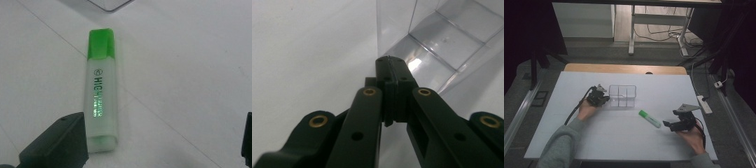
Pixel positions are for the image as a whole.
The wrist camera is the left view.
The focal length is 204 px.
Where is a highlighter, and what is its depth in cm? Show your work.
Location: (99, 98)
Edge pixels: (85, 91), (116, 90)
Size in pixels = √((116 - 85)² + (91 - 90)²) = 31 px
Physical size ≈ 2.4 cm
Depth = focal length × physical size / size in pixels = 204 × 2.4 / 31 = 15.8 cm
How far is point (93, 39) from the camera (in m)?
0.187
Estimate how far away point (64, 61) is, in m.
0.194
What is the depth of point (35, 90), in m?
0.177
